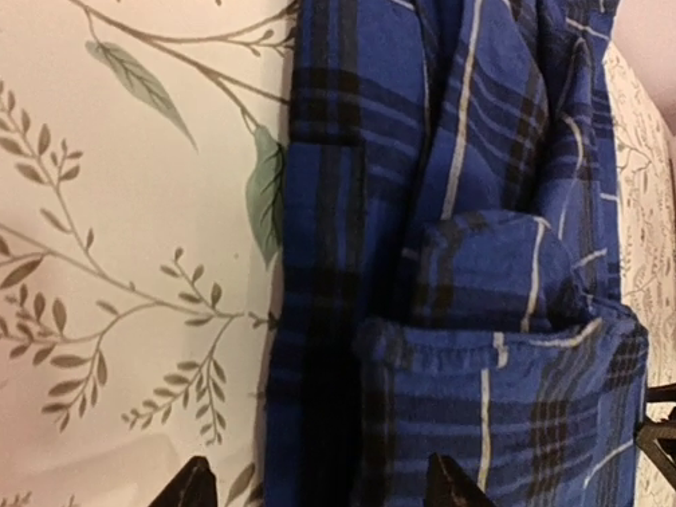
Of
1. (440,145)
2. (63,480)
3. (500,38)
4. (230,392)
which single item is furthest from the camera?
(500,38)

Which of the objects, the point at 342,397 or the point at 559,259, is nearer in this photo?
the point at 342,397

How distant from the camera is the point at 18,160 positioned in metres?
0.089

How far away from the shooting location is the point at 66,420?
93mm

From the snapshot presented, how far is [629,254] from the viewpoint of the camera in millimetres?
325

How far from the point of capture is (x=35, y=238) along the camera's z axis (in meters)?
0.091

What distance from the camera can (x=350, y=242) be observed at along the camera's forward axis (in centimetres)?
12.7

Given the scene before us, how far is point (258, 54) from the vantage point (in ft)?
0.426

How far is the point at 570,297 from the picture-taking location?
0.549ft

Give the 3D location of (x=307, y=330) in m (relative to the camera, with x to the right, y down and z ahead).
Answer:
(-0.008, 0.021, 0.122)

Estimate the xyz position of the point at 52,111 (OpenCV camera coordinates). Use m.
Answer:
(-0.070, -0.035, 0.094)

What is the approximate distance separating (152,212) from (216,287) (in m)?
0.026

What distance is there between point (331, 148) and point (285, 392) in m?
0.069

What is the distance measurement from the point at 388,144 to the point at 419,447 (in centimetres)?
8.8

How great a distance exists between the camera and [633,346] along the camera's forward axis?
0.763 ft

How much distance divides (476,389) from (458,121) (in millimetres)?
90

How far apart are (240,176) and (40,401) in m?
0.080

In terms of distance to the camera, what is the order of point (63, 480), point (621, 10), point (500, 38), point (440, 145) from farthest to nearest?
point (621, 10), point (500, 38), point (440, 145), point (63, 480)

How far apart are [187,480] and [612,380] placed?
0.778ft

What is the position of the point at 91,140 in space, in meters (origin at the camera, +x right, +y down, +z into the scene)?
(-0.061, -0.028, 0.100)

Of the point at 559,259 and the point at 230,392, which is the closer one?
the point at 230,392

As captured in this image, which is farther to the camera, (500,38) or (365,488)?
(500,38)

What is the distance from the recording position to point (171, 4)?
0.113 metres
